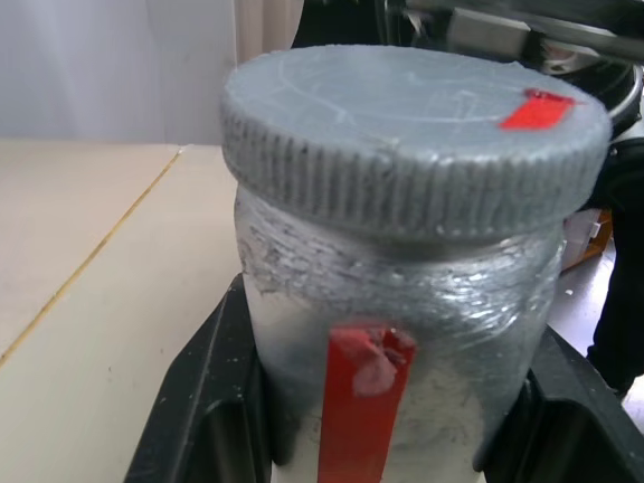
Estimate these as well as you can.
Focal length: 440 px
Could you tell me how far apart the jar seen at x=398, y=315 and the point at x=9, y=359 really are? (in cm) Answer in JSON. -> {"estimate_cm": 32.4}
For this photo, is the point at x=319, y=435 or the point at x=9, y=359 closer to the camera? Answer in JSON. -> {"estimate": "point at x=319, y=435"}
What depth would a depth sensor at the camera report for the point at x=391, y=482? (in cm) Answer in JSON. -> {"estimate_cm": 6.5}
